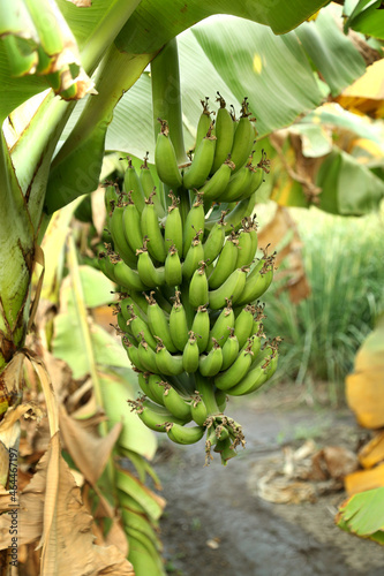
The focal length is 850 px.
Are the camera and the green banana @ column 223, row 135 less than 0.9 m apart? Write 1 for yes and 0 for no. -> 0
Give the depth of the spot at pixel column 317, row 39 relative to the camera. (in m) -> 1.847 m.
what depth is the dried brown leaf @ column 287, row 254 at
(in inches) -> 111.6 in.
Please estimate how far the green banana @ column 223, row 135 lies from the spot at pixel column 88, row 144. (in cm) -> 22.6 cm.
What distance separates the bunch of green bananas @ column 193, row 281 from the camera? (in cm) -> 135.0 cm.
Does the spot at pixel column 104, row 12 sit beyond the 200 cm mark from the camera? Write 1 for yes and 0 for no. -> 0
